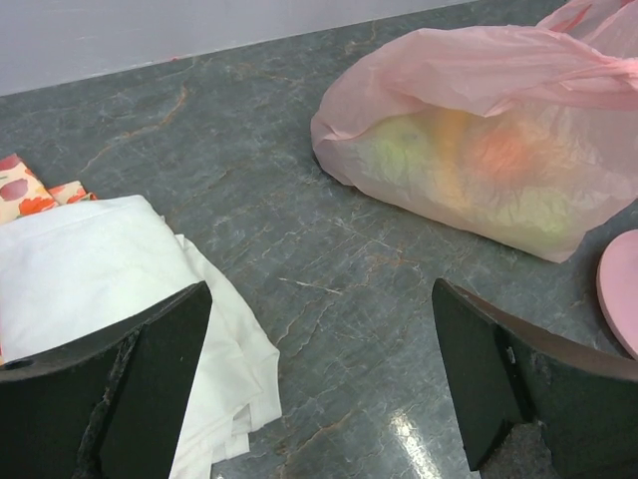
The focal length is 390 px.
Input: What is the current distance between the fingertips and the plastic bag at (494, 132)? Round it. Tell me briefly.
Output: Distance from the fingertips to the plastic bag: 37 centimeters.
